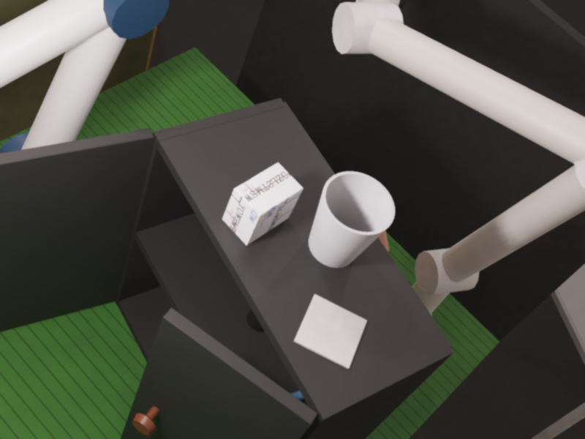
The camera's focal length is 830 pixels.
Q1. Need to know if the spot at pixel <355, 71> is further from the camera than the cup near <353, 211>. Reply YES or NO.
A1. YES.

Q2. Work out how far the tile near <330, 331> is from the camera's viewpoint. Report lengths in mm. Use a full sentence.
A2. From the viewpoint of this photo, the tile near <330, 331> is 845 mm away.

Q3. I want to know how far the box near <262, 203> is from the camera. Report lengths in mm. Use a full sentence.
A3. The box near <262, 203> is at a depth of 841 mm.

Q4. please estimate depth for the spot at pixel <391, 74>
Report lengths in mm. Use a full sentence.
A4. The camera depth at the spot at pixel <391, 74> is 1532 mm.

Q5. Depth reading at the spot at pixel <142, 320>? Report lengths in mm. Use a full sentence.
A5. The spot at pixel <142, 320> is at a depth of 1212 mm.

